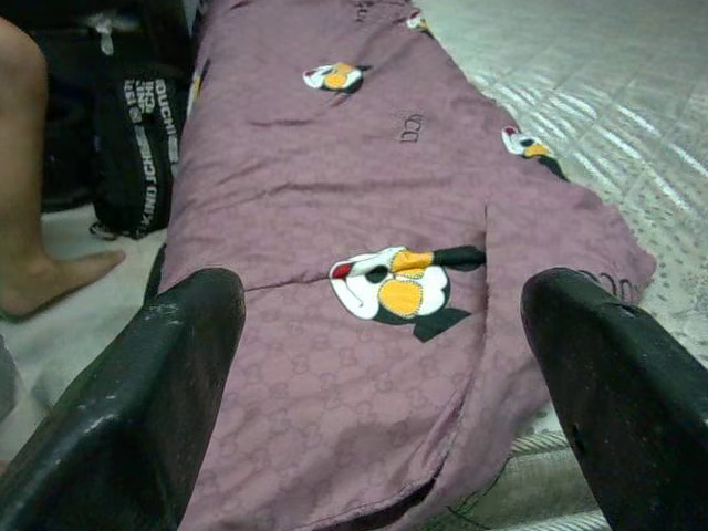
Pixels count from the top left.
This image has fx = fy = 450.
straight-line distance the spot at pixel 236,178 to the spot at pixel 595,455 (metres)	0.48
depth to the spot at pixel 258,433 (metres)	0.28
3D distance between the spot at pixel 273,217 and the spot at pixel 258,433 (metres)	0.23
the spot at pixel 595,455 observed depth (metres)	0.07
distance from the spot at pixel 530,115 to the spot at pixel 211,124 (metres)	0.48
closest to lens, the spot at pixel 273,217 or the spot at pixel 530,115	spot at pixel 273,217
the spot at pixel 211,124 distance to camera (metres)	0.63
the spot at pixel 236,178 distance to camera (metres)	0.50
